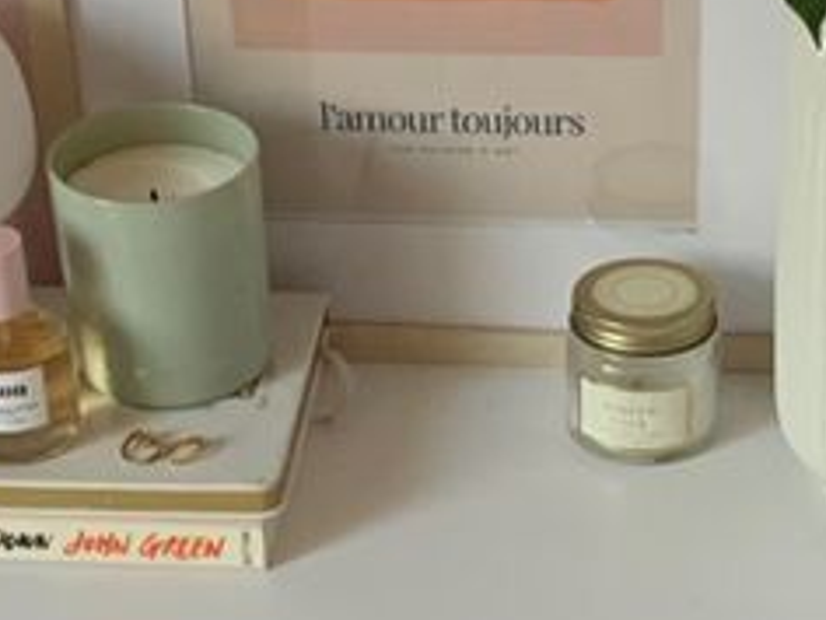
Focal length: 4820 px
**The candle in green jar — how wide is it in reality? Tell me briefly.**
Probably around 0.2 ft.

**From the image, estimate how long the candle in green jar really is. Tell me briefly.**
About 0.3 ft.

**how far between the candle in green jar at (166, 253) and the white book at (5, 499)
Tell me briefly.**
Just about 0.3 ft.

